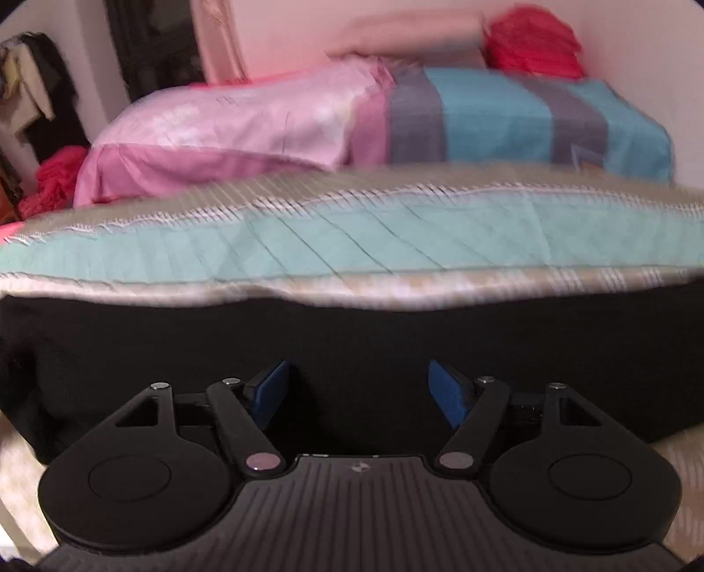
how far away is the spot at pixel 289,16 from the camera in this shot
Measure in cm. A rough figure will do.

About 94 centimetres.

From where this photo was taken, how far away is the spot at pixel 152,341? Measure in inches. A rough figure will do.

About 8 inches.

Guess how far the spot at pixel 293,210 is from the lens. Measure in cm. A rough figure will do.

About 28 centimetres.

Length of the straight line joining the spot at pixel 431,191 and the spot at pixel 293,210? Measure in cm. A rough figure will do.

About 12 centimetres.

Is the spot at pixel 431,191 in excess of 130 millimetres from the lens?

Yes.

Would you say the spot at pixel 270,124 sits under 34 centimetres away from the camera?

No.

